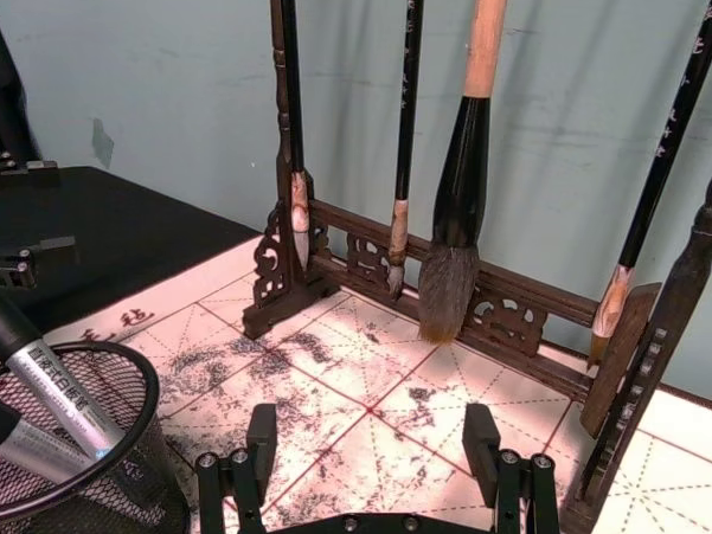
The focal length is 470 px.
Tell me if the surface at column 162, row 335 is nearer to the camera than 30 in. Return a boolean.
True
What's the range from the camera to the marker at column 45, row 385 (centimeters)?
Estimated at 20.0 cm.
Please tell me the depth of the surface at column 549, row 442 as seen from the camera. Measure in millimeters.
291 mm, roughly.
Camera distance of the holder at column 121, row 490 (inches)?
7.2 in from the camera.
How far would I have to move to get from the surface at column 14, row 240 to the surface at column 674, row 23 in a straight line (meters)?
About 0.635 m, straight-line.
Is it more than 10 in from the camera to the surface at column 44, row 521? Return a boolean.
False
